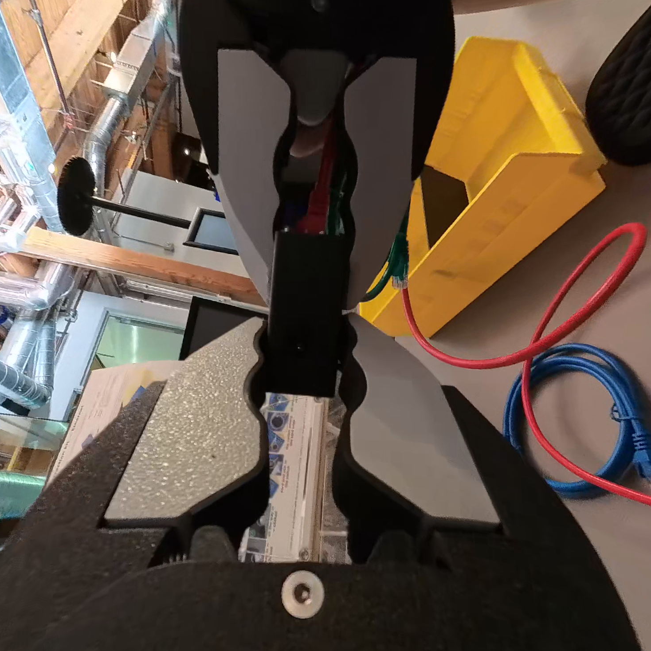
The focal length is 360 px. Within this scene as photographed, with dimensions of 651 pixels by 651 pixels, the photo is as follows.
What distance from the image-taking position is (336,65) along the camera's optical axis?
0.494ft

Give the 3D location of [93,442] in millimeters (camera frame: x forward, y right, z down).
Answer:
(72, -50, 25)

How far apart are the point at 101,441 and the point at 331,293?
0.239ft

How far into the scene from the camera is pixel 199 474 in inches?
2.63

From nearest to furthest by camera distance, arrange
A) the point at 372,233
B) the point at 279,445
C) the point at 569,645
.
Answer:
1. the point at 569,645
2. the point at 372,233
3. the point at 279,445

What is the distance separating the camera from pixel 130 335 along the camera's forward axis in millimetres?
4296

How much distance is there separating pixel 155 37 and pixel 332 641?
648.1cm

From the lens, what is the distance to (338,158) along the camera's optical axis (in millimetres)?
161

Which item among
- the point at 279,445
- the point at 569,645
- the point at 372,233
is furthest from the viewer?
the point at 279,445

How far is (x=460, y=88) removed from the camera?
1.434 ft

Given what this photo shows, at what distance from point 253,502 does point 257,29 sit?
157 mm

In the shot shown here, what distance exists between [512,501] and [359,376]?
45 millimetres

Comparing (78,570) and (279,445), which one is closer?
(78,570)

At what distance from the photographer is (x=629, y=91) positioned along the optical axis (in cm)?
30.5

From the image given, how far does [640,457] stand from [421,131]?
248 mm

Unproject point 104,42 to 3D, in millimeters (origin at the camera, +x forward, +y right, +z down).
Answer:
(4600, -2834, -3568)

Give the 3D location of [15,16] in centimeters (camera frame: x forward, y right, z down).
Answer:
(313.7, -272.5, -268.4)

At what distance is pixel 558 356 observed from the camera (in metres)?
0.308

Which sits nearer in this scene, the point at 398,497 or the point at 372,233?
the point at 398,497

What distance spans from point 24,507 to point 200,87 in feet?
17.486

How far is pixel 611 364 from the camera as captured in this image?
27.2 cm

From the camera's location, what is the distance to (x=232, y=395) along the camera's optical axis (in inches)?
3.43
